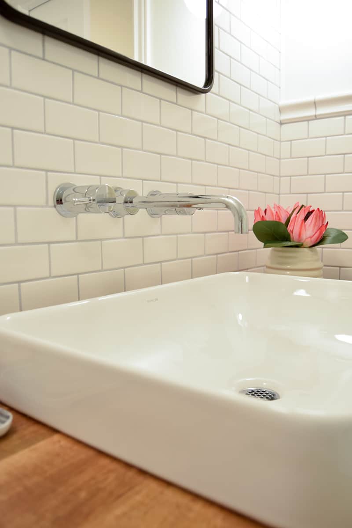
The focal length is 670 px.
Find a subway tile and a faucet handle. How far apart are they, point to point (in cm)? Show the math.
Subway tile: at (41, 77), depth ≈ 94.0 cm
Faucet handle: at (83, 199), depth ≈ 93.3 cm
Difference in the image plane ≈ 18.2 cm
Depth difference = 94.0 - 93.3 = 0.7 cm
Straight-line distance = √(difference in the image plane² + depth difference²) = √(18.2² + 0.7²) = 18.2 cm
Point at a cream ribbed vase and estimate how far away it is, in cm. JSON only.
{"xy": [294, 262], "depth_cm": 127.4}
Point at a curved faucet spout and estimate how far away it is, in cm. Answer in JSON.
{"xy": [190, 205], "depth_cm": 89.6}
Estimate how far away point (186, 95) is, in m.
1.238
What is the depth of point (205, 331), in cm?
107.5
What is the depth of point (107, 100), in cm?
104.9
